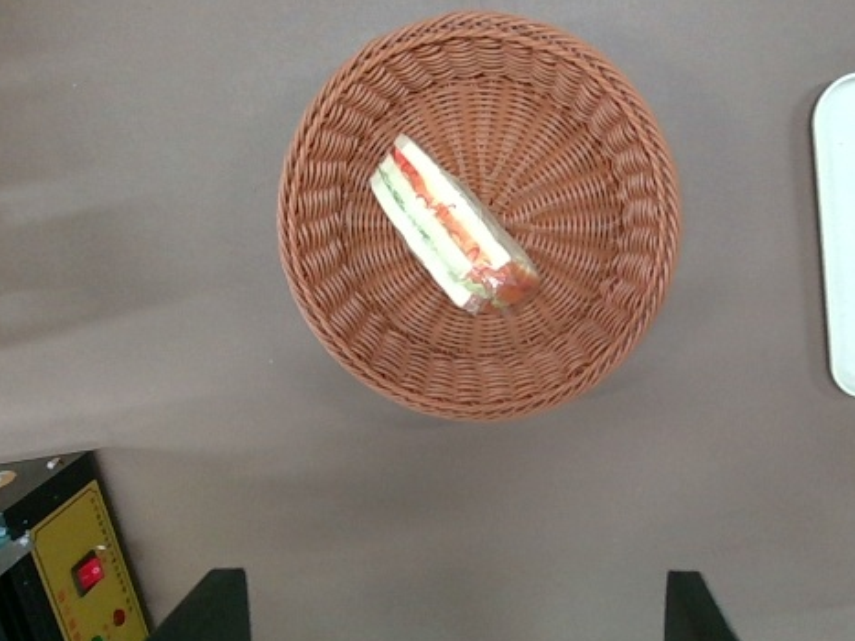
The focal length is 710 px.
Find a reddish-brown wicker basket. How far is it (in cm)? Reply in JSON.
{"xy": [601, 308], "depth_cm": 56.5}
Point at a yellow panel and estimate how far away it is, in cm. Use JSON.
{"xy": [81, 563], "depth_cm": 56.3}
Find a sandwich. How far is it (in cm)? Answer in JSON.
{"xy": [453, 228], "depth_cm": 47.1}
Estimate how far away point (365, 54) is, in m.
0.48
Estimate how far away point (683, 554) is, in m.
0.65
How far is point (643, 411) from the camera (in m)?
0.61
